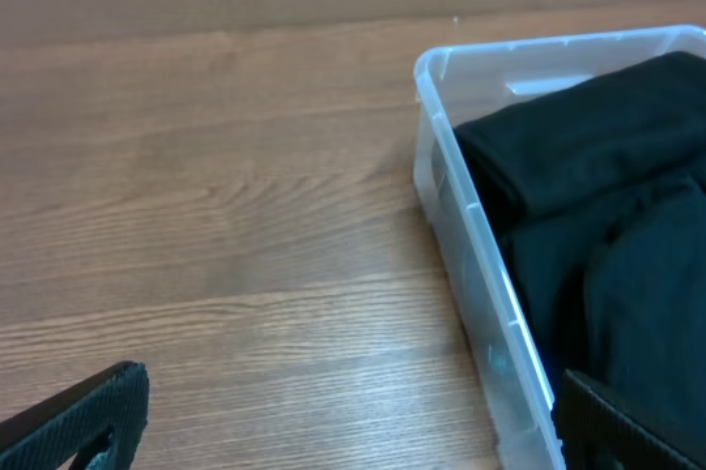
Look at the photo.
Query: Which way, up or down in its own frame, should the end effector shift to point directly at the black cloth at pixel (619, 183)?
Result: Down
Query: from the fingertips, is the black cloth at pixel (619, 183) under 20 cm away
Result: Nope
